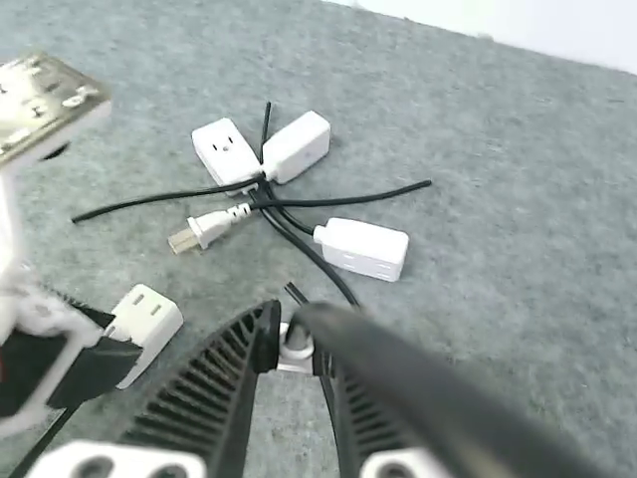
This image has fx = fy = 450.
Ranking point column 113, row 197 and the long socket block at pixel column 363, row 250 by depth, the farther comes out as point column 113, row 197.
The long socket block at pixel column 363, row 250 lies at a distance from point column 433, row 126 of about 5.7 in.
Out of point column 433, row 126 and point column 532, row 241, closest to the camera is point column 532, row 241.
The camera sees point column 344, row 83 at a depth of 15.7 in.
